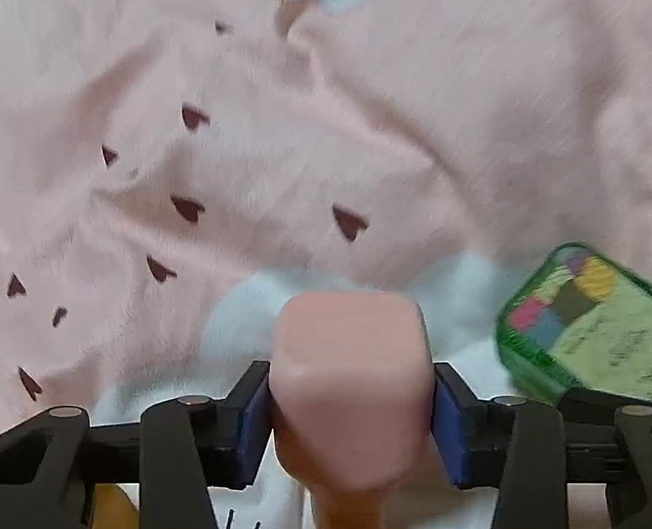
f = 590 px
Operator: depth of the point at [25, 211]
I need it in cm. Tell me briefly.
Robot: That's 30.6 centimetres.
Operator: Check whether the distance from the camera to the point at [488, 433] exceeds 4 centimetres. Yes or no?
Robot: yes
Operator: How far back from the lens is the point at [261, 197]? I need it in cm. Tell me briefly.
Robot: Close to 22.8 centimetres.
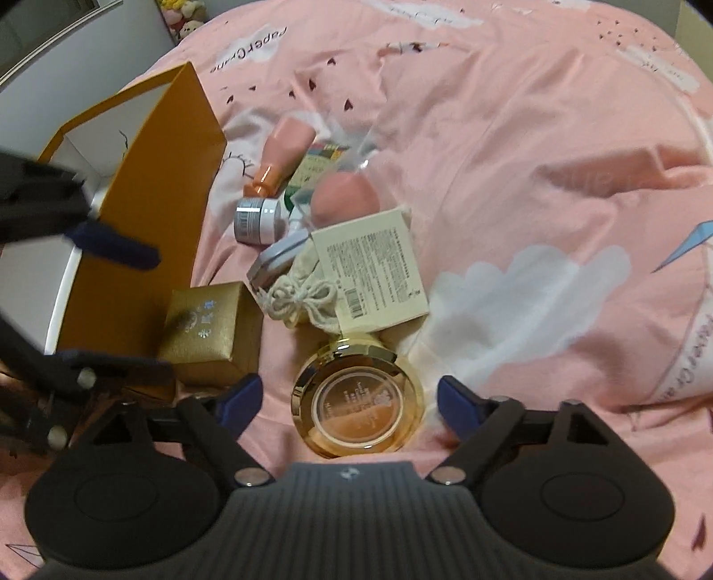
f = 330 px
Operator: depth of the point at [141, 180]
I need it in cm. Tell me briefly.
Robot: That's 18.9 centimetres.
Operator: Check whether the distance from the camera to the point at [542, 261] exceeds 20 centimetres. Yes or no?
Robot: no
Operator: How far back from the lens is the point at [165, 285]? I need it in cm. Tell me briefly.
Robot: Close to 22.2 centimetres.
